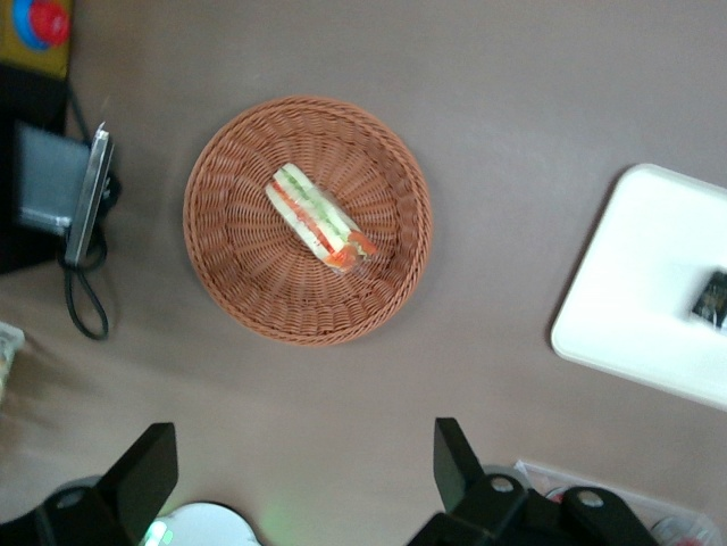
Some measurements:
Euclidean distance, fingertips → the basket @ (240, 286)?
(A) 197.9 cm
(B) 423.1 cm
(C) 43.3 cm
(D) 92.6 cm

C

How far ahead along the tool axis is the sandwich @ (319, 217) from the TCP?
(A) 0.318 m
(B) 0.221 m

A

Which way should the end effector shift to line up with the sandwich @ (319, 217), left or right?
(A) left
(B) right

A

